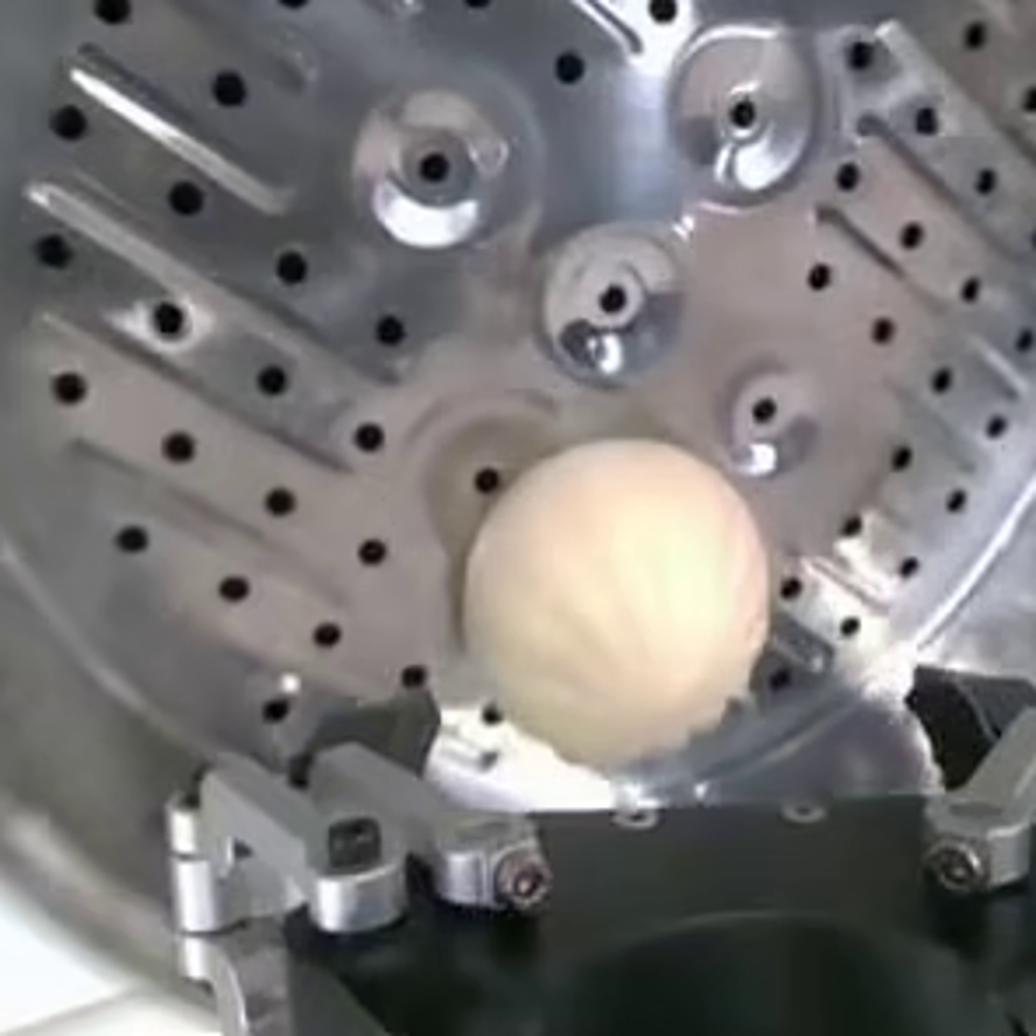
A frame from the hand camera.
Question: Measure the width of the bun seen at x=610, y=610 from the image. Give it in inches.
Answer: About 2.6in.

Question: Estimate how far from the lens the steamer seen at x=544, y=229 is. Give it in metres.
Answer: About 0.250m.

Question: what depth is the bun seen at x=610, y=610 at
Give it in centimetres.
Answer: About 23.4cm.

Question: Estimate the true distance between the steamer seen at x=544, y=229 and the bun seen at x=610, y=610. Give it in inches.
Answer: About 3.2in.

